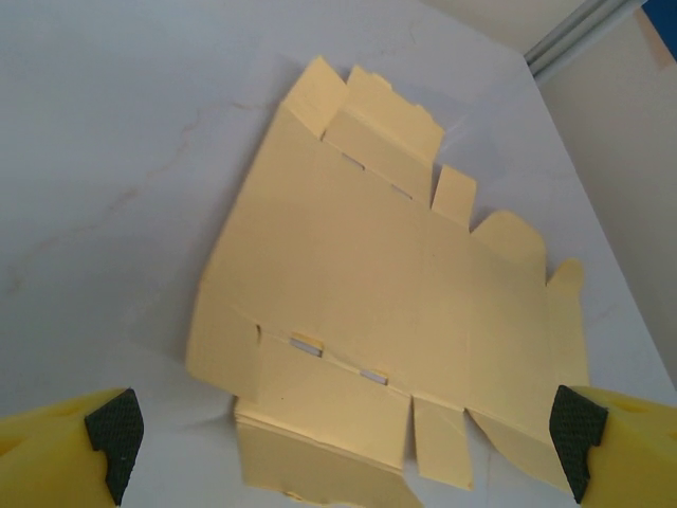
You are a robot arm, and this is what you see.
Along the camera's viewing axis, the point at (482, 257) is 34.0 centimetres out.
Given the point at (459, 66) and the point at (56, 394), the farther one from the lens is the point at (459, 66).
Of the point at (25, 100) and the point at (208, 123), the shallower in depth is the point at (25, 100).
